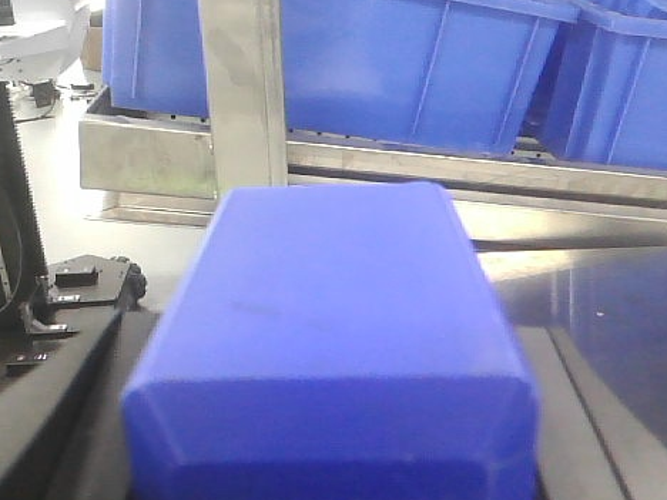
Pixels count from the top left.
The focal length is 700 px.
The spot at <300, 131> vs the spot at <231, 61>, which is nearer the lens? Tell me briefly.
Answer: Going with the spot at <231, 61>.
The spot at <435, 463> vs the spot at <240, 224>, which is nearer the lens? Tell me briefly.
Answer: Going with the spot at <435, 463>.
The spot at <629, 118> vs the spot at <37, 14>, which is nearer the lens? Tell me briefly.
Answer: Going with the spot at <629, 118>.
How far away from the viewer does the spot at <96, 400> sit? Tell me briefly.
Answer: 9.0 centimeters, roughly.
Based on this photo, what's the distance between the spot at <231, 61> and the spot at <629, 118>? Tell me briefly.
Answer: About 40.4 centimeters.
